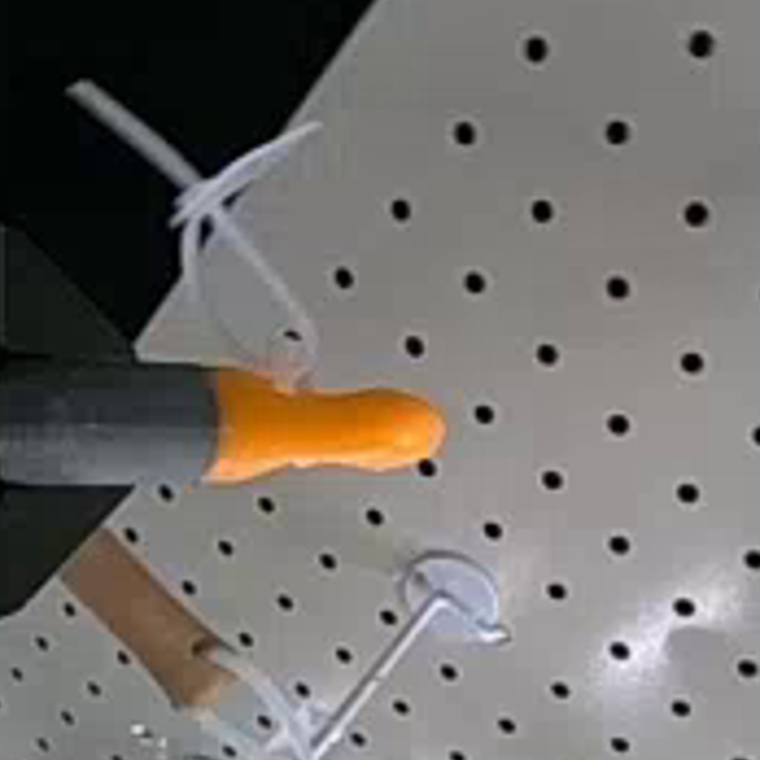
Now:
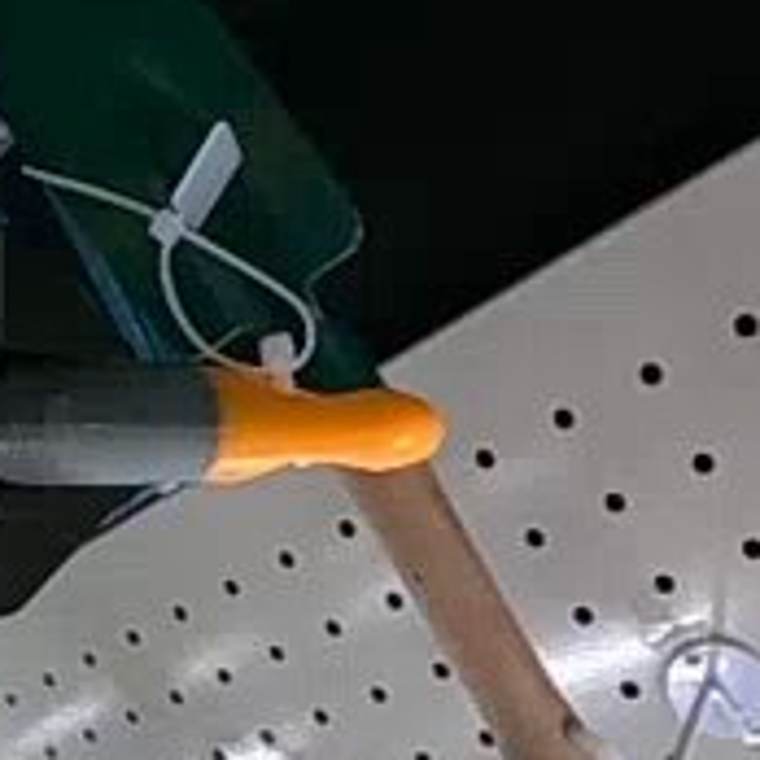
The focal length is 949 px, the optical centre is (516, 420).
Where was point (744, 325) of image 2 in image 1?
[347, 278]
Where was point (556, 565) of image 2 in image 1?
[290, 524]
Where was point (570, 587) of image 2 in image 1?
[307, 540]
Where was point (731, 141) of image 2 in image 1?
[282, 126]
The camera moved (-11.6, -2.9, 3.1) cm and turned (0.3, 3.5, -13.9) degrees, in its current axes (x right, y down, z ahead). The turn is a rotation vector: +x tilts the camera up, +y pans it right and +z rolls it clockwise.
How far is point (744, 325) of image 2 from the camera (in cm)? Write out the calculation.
In image 1: (347, 278)
Lens distortion: small
Corrected for the turn = (347, 278) rotated by (-0.3, -3.5, 13.9) degrees = (326, 238)
Disparity in x = 326 − 744 = -418 px
Pixels from centre = 326 − 516 = -190 px
Depth = (focal length × move right − pixels from centre × move ahead) / disparity = (949 × (-11.6) − (-190) × 3.1) / (-418) = (-11008.4 − (-589)) / (-418) = -10419.4 / (-418) = 24.9 cm
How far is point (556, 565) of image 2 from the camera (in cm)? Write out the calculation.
In image 1: (290, 524)
Lens distortion: small
Corrected for the turn = (290, 524) rotated by (-0.3, -3.5, 13.9) degrees = (209, 465)
Disparity in x = 209 − 556 = -347 px
Pixels from centre = 209 − 516 = -307 px
Depth = (focal length × move right − pixels from centre × move ahead) / disparity = (949 × (-11.6) − (-307) × 3.1) / (-347) = (-11008.4 − (-951.7)) / (-347) = -10056.7 / (-347) = 29.0 cm
